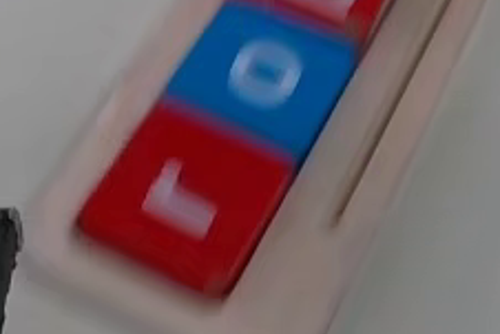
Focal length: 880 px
Input: What's the grasp width for the block at 186,197?
Options: 0.032 m | 0.055 m | 0.019 m | 0.094 m
Output: 0.032 m
